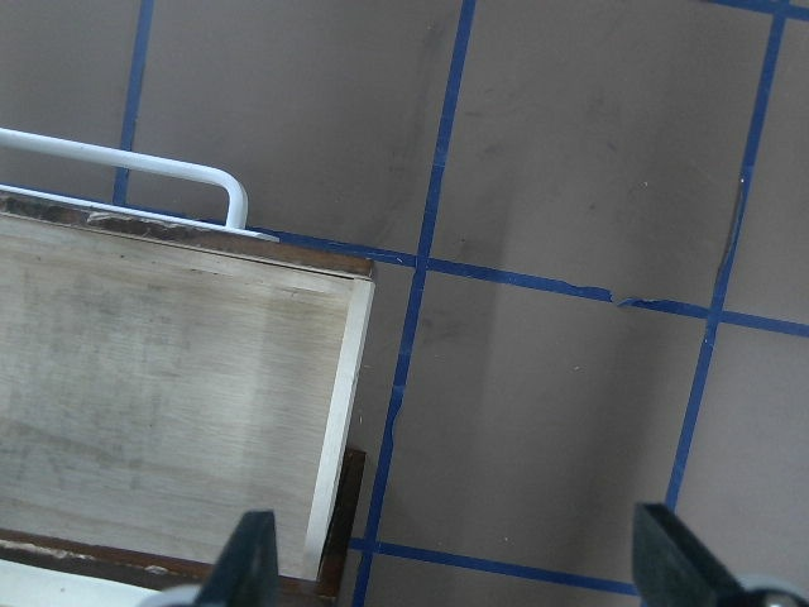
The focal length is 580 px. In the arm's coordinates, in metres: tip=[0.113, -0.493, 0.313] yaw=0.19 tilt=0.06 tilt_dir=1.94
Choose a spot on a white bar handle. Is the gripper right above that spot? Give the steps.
White bar handle: at (66, 148)
Going straight down, the gripper lands at: (428, 362)
Offset right in the image ≈ -0.189 m
Offset up in the image ≈ 0.138 m
Image right, in the arm's axes = (cos(yaw), sin(yaw)) = (cos(0.19), sin(0.19)) = (0.982, 0.189)
Image up, in the arm's axes = (-sin(yaw), cos(yaw)) = (-0.189, 0.982)
Move = offset right × image right + offset up × image up = -0.189 × (0.982, 0.189) + 0.138 × (-0.189, 0.982) = (-0.212, 0.100) m
New position = tip + move = (0.113, -0.493) + (-0.212, 0.100) = (-0.099, -0.393) m
Length of the move = √((-0.212)² + 0.100²) = 0.234 m
Lined up (within 0.02 m)? 0.234 ≥ 0.02, so no
